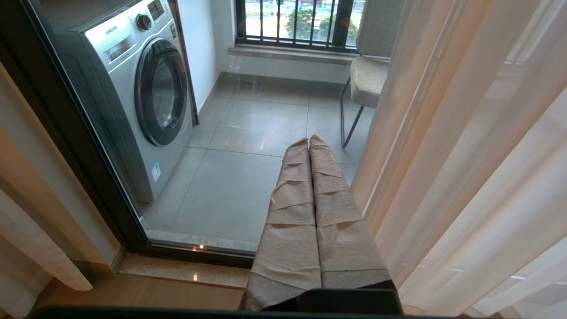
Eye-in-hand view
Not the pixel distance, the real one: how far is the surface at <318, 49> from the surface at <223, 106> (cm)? 64 cm
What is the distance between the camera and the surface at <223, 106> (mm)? 1644 mm
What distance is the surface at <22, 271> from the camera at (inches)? 36 in
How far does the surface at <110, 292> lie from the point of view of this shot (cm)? 100 cm
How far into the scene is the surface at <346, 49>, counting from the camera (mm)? 1621 mm
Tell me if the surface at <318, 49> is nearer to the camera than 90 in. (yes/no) Yes
